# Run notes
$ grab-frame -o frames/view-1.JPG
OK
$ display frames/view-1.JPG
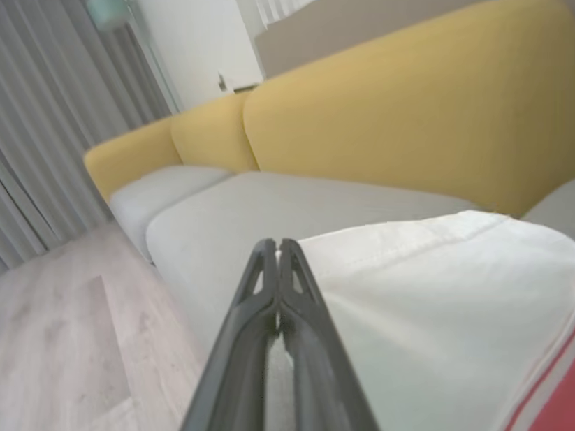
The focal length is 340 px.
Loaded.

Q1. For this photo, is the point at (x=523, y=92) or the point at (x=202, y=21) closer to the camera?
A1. The point at (x=523, y=92)

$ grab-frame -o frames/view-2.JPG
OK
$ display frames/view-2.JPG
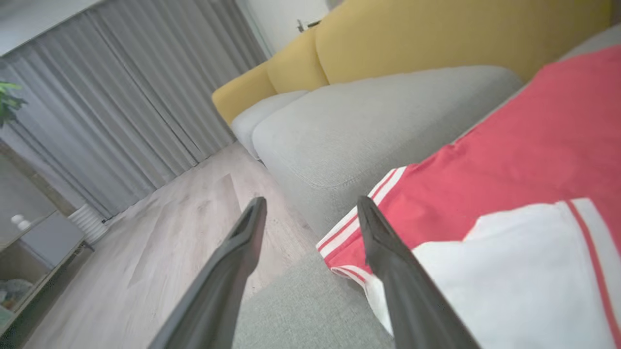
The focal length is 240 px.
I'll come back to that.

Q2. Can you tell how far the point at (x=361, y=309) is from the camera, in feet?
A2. 0.6 ft

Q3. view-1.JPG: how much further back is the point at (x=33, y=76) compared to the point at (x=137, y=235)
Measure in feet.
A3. 3.8 ft

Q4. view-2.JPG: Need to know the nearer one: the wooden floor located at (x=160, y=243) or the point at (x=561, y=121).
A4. The point at (x=561, y=121)

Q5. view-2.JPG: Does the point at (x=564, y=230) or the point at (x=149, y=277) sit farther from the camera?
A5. The point at (x=149, y=277)

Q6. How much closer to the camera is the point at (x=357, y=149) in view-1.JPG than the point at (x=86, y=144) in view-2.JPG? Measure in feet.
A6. 5.7 ft

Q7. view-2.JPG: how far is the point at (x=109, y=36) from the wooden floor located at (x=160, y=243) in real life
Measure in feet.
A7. 8.5 ft

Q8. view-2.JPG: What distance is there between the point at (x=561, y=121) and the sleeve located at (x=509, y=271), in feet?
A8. 0.7 ft

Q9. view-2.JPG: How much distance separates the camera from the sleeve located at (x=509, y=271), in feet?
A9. 0.5 ft

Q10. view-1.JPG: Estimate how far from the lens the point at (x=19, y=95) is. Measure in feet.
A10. 8.7 ft

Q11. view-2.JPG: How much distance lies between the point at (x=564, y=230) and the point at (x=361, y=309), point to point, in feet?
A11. 0.5 ft

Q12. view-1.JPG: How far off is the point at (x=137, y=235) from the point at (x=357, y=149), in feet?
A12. 3.5 ft

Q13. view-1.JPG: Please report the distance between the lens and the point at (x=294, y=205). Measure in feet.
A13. 3.0 ft

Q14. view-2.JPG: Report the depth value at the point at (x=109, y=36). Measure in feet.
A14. 8.3 ft

